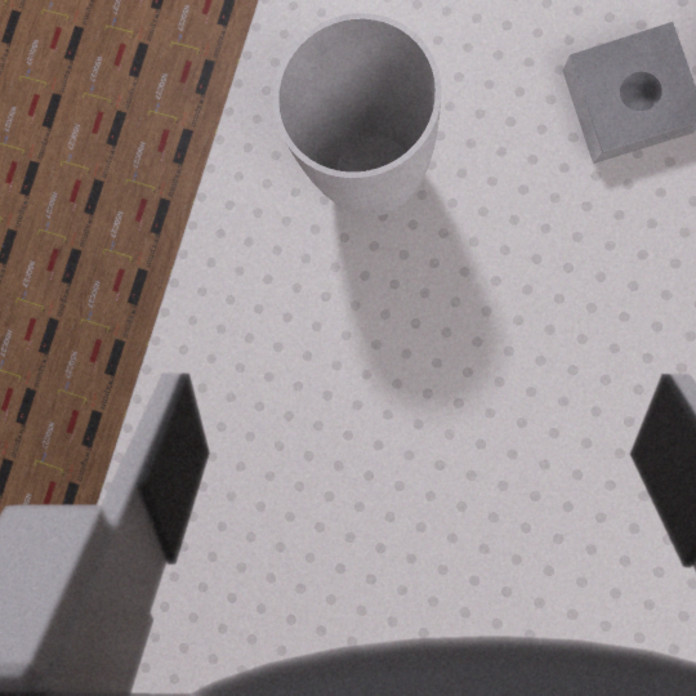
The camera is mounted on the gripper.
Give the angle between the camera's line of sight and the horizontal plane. 82°
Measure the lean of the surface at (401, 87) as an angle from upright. 5°
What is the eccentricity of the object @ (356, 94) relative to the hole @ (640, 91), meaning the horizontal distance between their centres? 0.208m
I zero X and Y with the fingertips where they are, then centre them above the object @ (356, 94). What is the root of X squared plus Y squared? 0.179m
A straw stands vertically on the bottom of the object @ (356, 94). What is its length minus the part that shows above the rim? 0.128m
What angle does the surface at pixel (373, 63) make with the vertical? 3°
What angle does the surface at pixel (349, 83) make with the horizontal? 84°
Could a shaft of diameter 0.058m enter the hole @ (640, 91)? No
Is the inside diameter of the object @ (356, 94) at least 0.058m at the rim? Yes
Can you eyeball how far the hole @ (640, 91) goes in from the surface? 0.016m
